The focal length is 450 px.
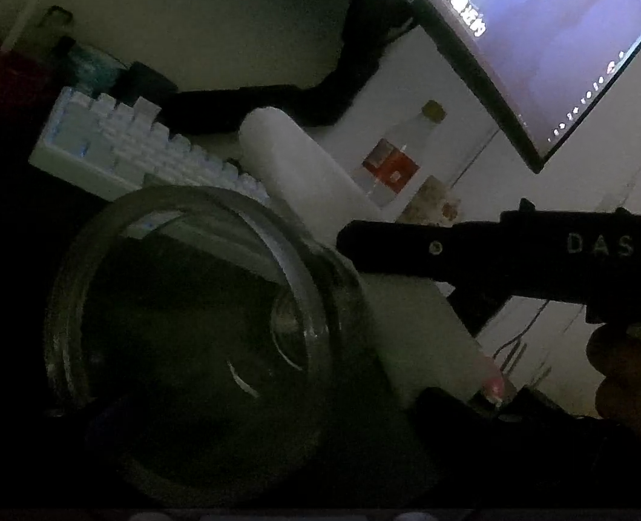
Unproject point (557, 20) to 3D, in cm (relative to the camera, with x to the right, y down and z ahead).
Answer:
(26.3, -26.5, 40.6)

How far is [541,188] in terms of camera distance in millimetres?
933

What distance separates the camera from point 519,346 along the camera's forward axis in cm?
112.3

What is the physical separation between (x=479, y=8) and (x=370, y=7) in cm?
15.7

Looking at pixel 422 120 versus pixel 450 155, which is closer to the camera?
pixel 422 120

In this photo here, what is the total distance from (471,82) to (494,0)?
3.67 inches

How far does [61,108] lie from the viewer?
277mm

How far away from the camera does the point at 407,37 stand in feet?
2.02

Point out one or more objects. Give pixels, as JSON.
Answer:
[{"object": "glass jar", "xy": [198, 337]}]

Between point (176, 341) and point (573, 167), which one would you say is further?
point (573, 167)

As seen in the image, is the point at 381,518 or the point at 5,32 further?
the point at 5,32

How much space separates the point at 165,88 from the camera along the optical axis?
42.4 cm

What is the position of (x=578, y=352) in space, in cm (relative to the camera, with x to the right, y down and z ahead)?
(80.6, 27.5, 124.9)

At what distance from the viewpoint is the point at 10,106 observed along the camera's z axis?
0.25m

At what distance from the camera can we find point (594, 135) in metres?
0.91

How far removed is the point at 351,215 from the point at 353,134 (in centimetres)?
51.9

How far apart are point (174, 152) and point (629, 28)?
57.0 cm

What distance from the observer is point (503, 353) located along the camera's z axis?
112.4 cm
